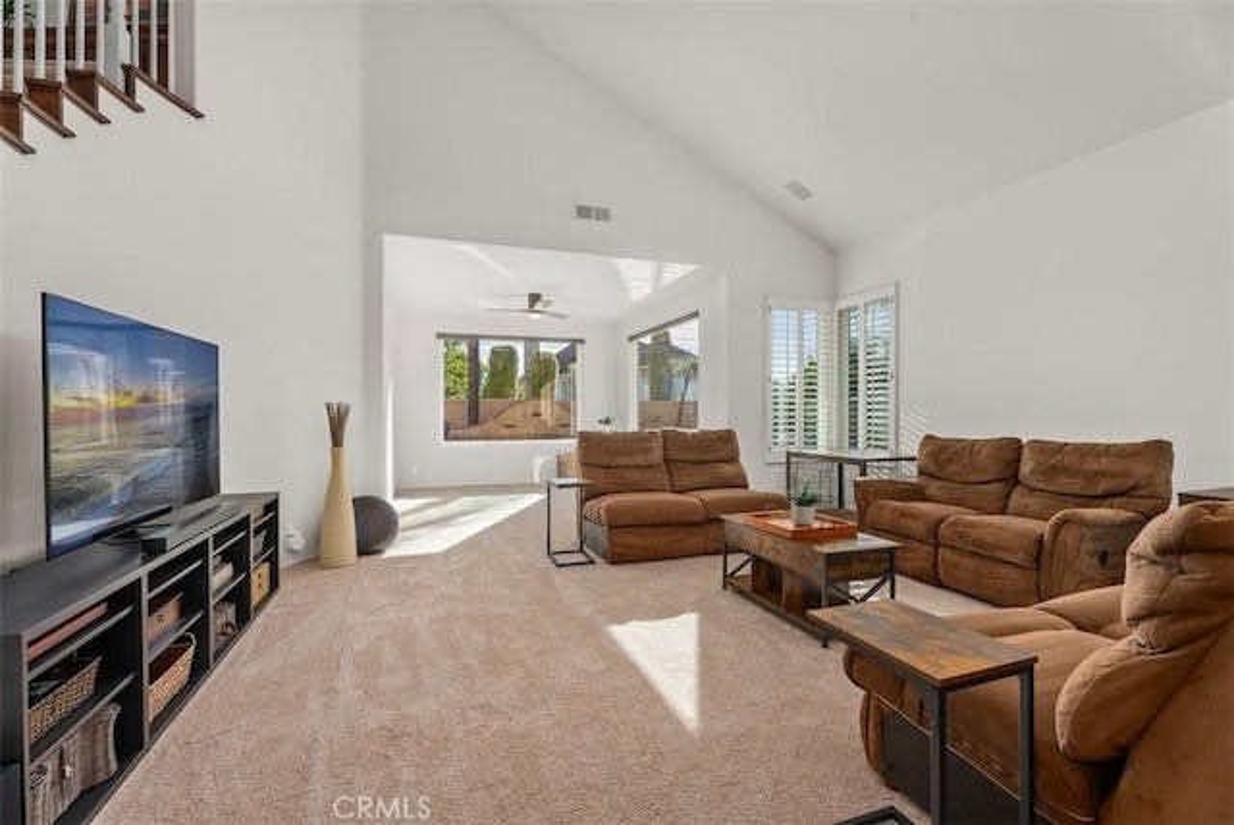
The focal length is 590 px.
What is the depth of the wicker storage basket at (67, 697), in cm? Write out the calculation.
Endpoints: (27, 718), (101, 659)
Physical span ≈ 26.1 cm
Apparent span = √((101 − 27)² + (718 − 659)²) = 95 px
Depth = focal length × physical span / apparent span = 590 × 26.1 / 95 = 162.1 cm
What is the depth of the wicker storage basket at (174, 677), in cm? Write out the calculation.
Endpoints: (190, 633), (151, 721)
Physical span ≈ 35.8 cm
Apparent span = √((190 − 151)² + (721 − 633)²) = 96 px
Depth = focal length × physical span / apparent span = 590 × 35.8 / 96 = 220.0 cm
